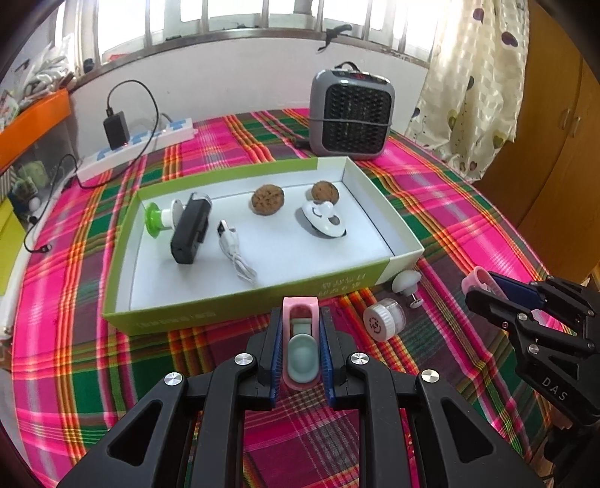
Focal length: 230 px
Out of the knob at (405, 282) and the round gadget at (323, 221), which one is the farther away? The round gadget.
The power strip at (139, 143) is how far from the camera? 0.302 m.
Estimate the extra distance from the camera to the heater at (352, 114) compared with the small jar at (385, 321). 0.119 m.
Roughly how far is the box at (240, 306) from the knob at (405, 282) in the actual scene? 0.121 m.
Estimate how far from the lens the table at (468, 225) is. 0.249 m.
What distance is there between the table at (468, 225) and the small jar at (385, 321)? 0.223 m.
Compare the depth of the charger at (188, 228) and pixel (314, 73); which is closer to the camera? The charger at (188, 228).
Compute the depth of the box at (240, 306) in camera coordinates. 0.140 m.
